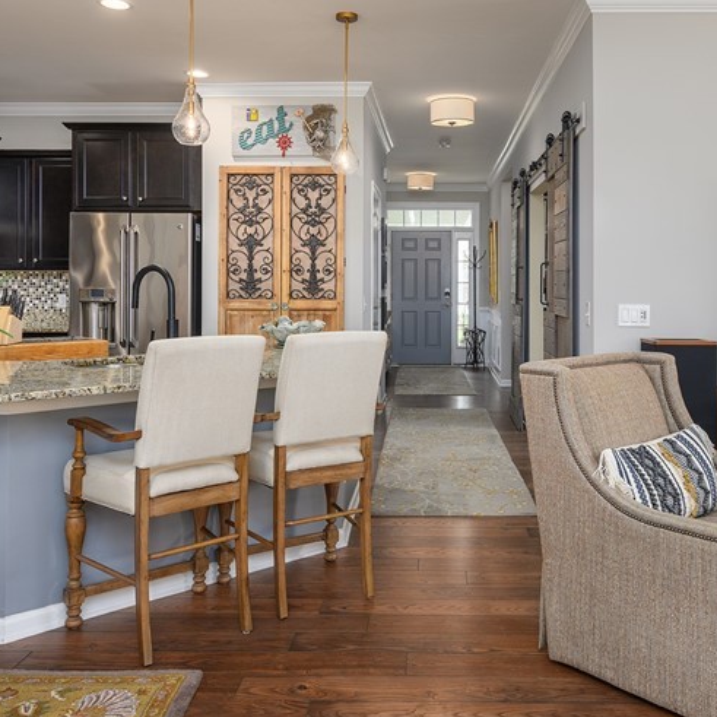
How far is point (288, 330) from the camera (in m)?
4.094
